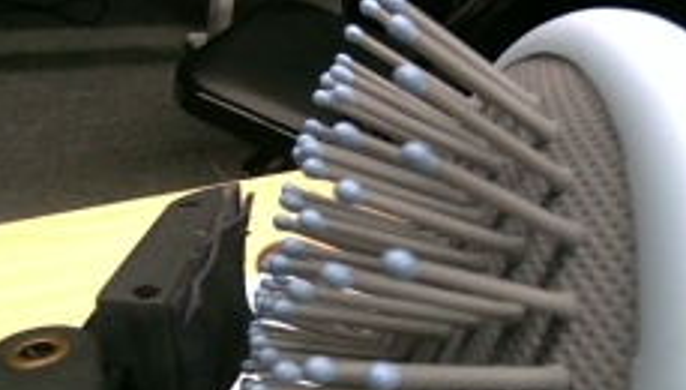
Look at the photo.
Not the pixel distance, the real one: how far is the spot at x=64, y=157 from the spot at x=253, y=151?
~0.40m.

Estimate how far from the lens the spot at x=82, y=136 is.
~1.42m.

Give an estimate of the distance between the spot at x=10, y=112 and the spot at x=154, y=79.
~0.35m.

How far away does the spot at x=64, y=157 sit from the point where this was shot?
~1.36m.

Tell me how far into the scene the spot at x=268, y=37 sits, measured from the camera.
~1.04m.

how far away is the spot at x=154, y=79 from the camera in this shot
~1.66m.

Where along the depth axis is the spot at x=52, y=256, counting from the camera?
~0.35m.

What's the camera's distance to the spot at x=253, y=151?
~1.52m.

